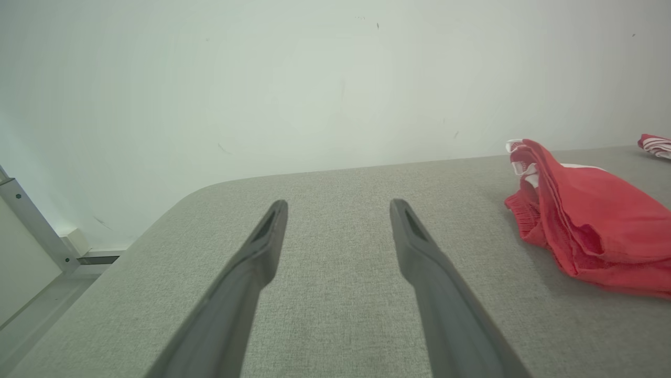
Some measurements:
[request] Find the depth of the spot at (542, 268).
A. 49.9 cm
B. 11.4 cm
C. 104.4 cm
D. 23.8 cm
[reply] D
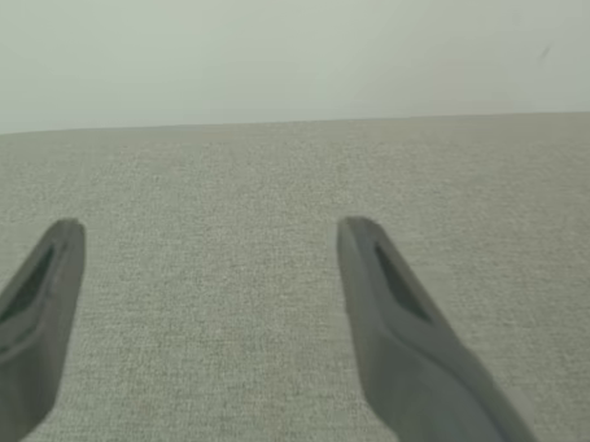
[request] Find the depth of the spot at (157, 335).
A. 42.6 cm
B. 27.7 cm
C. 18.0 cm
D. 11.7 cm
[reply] B
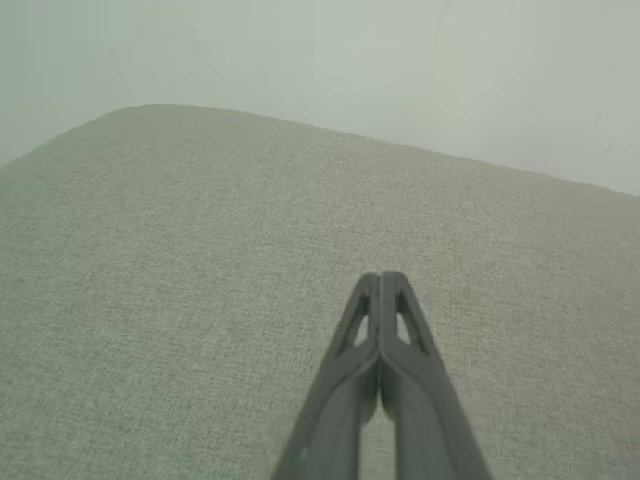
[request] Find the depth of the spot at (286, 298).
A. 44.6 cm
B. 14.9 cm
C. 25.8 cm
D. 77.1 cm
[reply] C
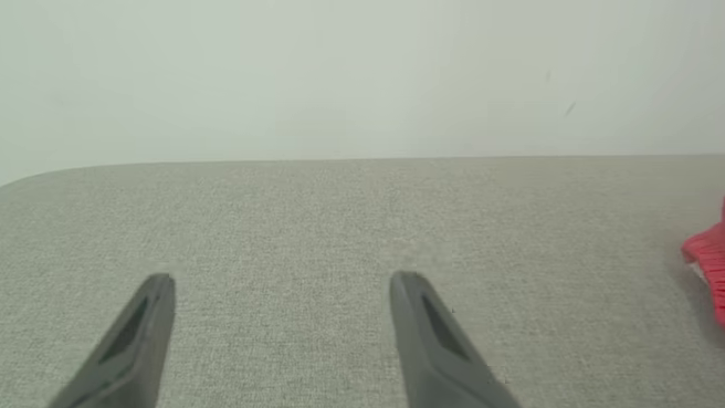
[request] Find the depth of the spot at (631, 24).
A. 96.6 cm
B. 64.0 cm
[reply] B
